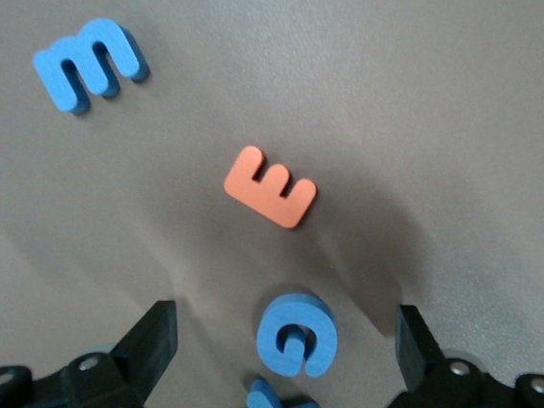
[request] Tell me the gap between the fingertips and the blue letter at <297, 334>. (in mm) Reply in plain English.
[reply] Measured at the fingertips, my distance to the blue letter at <297, 334> is 17 mm.
